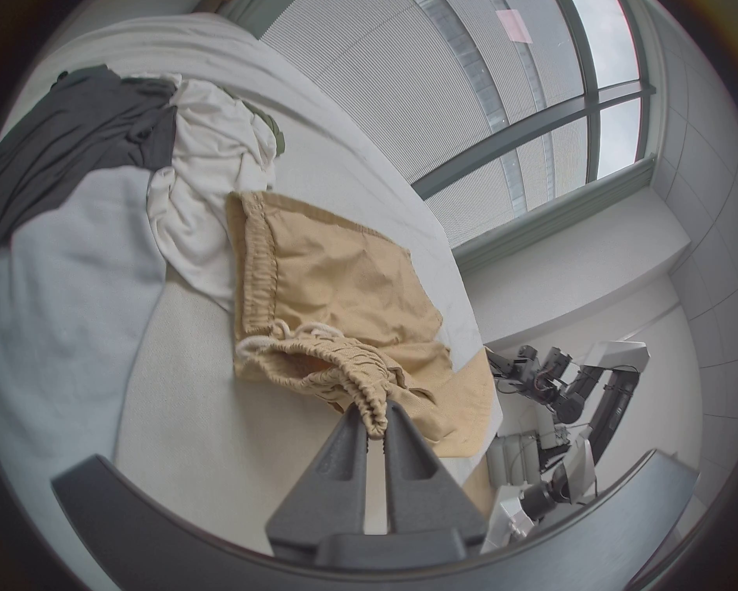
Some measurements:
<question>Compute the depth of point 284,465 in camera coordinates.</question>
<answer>The camera is 13.5 centimetres from point 284,465.</answer>
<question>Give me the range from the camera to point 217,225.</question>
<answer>It's 15.5 centimetres away.</answer>
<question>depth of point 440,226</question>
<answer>About 147.7 centimetres from the camera.</answer>
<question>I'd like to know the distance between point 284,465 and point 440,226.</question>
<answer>Just about 163.7 centimetres.</answer>
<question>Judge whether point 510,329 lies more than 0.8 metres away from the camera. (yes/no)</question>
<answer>yes</answer>
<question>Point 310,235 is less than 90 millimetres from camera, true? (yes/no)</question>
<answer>no</answer>
